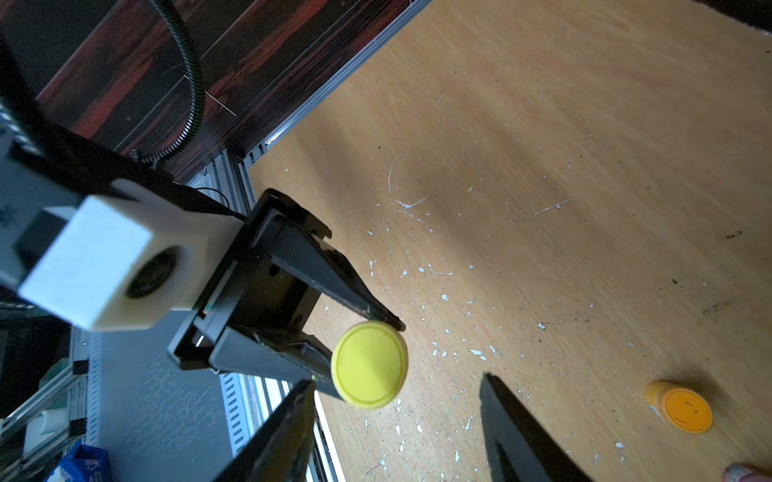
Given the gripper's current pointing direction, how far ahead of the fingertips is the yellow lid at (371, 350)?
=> 2.2 cm ahead.
